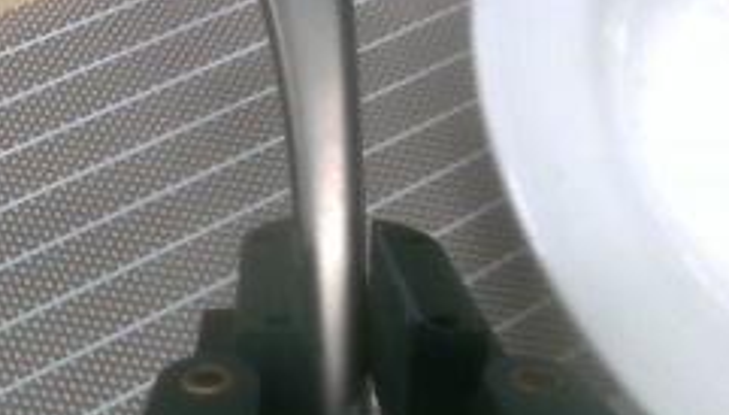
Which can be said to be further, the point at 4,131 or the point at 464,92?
the point at 464,92

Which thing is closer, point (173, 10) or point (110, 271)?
point (110, 271)

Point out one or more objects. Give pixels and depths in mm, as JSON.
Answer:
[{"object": "white plate", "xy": [691, 146], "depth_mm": 169}, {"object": "striped woven placemat", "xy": [10, 207], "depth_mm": 137}]

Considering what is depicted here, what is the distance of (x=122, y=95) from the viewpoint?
0.498 ft

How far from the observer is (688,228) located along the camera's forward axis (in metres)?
0.16

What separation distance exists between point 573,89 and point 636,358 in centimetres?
5.5

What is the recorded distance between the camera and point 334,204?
9.4cm

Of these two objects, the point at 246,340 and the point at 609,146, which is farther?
the point at 609,146

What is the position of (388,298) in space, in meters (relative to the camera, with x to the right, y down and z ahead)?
(0.003, 0.012, 0.085)

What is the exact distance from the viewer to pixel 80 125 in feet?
0.48

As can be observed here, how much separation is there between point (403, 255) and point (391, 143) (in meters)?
0.07

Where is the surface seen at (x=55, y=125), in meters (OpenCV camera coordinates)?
(-0.072, -0.019, 0.146)

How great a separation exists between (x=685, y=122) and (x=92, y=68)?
0.14m

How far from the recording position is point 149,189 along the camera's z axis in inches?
5.73

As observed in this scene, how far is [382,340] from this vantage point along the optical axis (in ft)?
0.28

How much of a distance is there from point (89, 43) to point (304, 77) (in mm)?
84

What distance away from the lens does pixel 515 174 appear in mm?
125

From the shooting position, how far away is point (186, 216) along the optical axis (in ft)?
0.48
